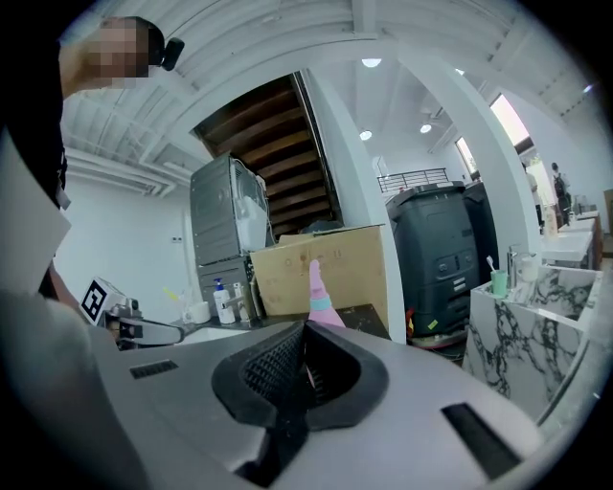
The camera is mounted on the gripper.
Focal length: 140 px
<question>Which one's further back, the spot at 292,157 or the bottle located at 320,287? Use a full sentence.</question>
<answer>Comparing the bottle located at 320,287 and the spot at 292,157, the more distant object is the spot at 292,157.</answer>
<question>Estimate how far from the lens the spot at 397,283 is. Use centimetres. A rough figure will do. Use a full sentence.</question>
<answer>The range from the camera to the spot at 397,283 is 63 centimetres.</answer>
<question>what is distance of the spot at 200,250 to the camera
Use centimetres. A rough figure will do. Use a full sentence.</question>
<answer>In camera coordinates, the spot at 200,250 has a depth of 98 centimetres.</answer>
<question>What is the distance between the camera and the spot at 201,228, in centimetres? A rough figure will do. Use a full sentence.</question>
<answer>The z-distance from the camera to the spot at 201,228 is 98 centimetres.</answer>
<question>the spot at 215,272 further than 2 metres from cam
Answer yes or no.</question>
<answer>No</answer>
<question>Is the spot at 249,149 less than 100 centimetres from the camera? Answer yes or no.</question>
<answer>No</answer>
